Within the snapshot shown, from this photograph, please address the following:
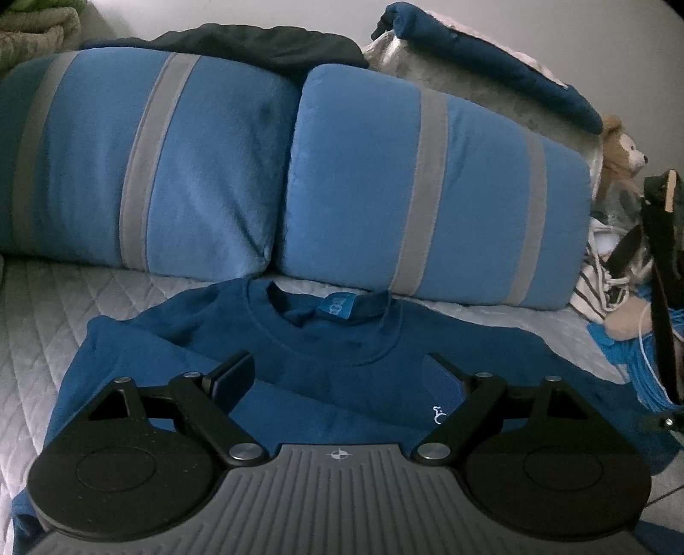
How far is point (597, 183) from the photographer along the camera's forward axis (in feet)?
1.807

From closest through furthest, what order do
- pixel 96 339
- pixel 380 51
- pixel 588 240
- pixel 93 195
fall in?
1. pixel 96 339
2. pixel 93 195
3. pixel 380 51
4. pixel 588 240

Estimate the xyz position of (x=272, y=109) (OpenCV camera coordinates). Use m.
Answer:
(-0.086, -0.231, 0.360)

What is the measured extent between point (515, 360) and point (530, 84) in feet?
1.635

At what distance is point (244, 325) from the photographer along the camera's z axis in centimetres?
30.6

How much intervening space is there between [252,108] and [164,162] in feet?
0.417

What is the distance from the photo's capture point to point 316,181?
0.384m

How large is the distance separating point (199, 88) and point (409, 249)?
35.2 cm

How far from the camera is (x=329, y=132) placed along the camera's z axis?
0.371 meters

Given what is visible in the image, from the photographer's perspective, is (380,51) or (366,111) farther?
(380,51)

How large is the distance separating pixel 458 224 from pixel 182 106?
0.400 meters

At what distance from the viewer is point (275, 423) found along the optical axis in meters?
0.229

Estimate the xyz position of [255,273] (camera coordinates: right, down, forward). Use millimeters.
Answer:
(-106, -19, 394)

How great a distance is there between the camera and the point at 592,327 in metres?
0.485

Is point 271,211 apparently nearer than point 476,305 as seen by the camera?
Yes

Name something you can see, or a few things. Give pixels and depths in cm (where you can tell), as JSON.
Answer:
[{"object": "grey quilt", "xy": [39, 316]}, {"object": "sweater", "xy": [334, 363], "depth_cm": 31.0}]

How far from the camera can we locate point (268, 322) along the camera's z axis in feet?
1.040

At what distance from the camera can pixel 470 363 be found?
0.347m
